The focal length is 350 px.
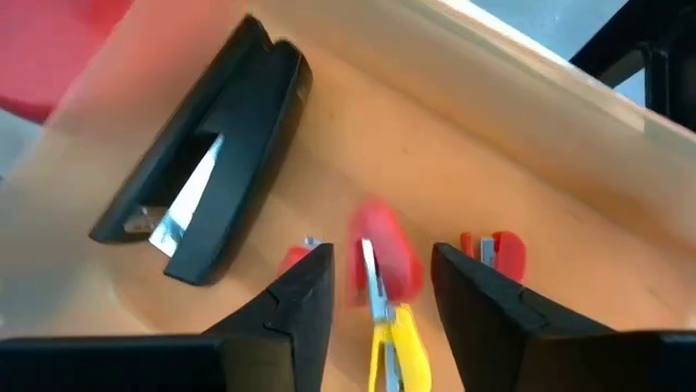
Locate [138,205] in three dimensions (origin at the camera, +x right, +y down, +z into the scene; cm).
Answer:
(-9.5, 0.4, 15.4)

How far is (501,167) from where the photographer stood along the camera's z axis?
0.17 metres

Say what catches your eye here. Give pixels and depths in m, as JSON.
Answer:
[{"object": "black stapler", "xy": [212, 196], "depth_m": 0.150}]

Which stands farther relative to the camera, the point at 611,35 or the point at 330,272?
the point at 611,35

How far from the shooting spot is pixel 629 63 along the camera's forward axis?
157 mm

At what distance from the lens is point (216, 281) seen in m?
0.16

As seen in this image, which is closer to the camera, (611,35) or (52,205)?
(611,35)

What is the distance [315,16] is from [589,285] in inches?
7.04

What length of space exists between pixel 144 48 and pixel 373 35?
0.375 ft

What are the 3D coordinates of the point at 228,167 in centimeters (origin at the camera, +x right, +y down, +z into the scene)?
(-5.3, -1.3, 14.9)

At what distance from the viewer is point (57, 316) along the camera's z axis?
0.598 ft

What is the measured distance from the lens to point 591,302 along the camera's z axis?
0.505 feet

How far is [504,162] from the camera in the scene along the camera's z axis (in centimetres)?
16.5

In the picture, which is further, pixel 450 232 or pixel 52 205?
pixel 52 205

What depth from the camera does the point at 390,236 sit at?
0.530ft

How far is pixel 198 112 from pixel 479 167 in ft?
0.42

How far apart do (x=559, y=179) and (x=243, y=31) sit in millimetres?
157

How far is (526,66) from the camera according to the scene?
0.417 feet
